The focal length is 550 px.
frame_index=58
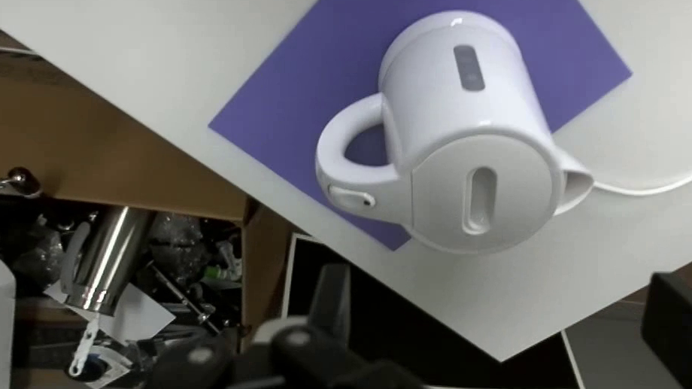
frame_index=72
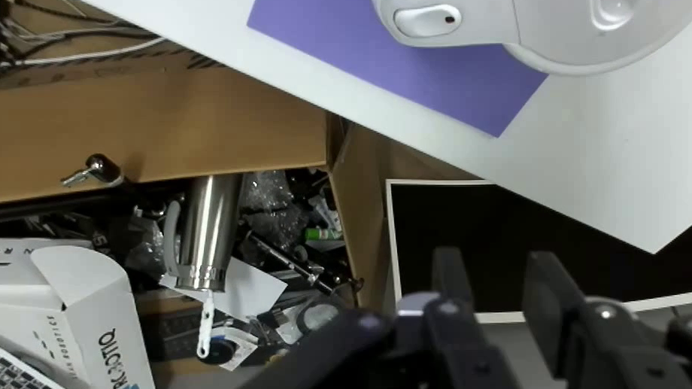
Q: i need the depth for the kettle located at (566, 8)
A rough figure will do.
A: Approximately 27 centimeters.
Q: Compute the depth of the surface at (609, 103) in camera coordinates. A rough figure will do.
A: Approximately 52 centimeters.
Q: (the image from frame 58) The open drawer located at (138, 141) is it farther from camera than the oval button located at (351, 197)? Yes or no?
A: Yes.
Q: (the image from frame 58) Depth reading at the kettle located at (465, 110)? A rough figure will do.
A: Approximately 36 centimeters.
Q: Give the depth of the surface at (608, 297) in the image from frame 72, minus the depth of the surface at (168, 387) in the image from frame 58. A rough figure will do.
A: 98 centimeters.
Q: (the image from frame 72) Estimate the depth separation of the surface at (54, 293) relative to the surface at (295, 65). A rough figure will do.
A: Approximately 41 centimeters.
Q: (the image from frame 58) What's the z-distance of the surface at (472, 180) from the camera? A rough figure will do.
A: Approximately 38 centimeters.
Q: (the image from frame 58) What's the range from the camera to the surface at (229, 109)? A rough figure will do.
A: Approximately 55 centimeters.
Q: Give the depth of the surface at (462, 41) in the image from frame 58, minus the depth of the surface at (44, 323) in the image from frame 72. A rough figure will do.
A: -48 centimeters.
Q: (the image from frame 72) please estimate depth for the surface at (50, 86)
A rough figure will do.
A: Approximately 112 centimeters.
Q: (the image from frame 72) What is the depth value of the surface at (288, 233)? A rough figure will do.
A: Approximately 112 centimeters.
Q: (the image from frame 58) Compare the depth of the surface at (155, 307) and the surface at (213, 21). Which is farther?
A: The surface at (155, 307).
